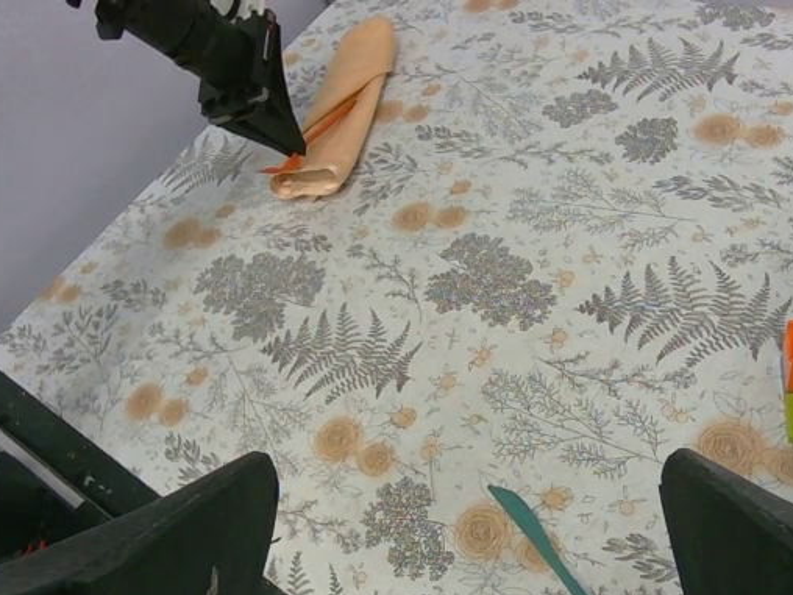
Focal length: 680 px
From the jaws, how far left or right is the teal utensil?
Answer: Right 3.5 cm
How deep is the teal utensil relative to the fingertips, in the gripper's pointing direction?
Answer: 14.3 cm
